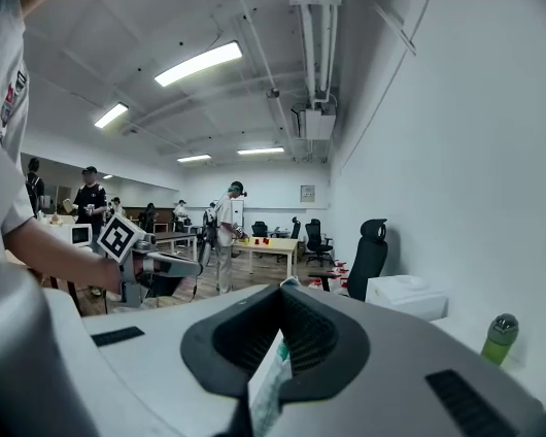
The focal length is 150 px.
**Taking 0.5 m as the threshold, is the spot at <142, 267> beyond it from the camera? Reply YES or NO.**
NO

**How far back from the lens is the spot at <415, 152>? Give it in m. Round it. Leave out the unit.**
0.7

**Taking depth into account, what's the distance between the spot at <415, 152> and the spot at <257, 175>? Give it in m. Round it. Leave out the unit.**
5.1

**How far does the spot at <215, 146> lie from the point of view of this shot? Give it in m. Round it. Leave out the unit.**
4.7

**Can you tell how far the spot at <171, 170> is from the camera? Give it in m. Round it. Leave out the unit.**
5.5

